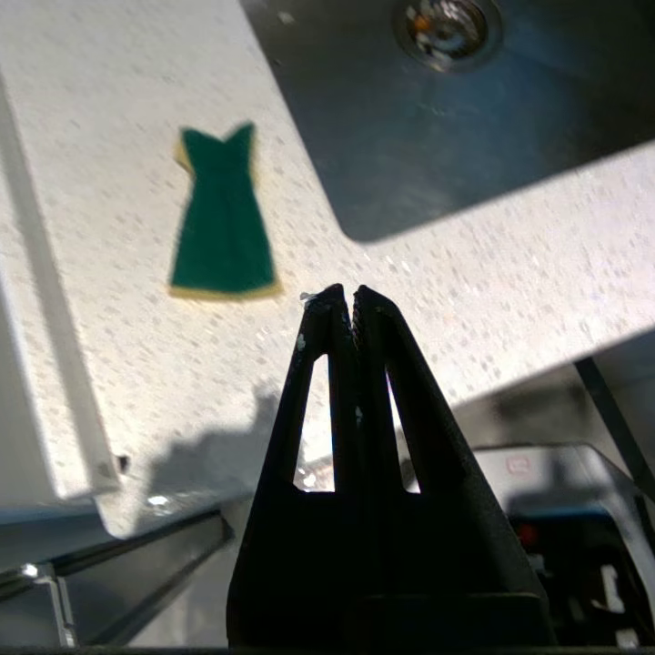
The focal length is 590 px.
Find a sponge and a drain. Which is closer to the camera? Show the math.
Sponge: at (223, 267), depth: about 32.3 cm
Drain: at (449, 30), depth: about 61.8 cm
Compare the depths: 32.3 < 61.8
Closer: sponge
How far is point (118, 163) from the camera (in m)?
0.341
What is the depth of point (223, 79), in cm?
35.3
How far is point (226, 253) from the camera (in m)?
0.325
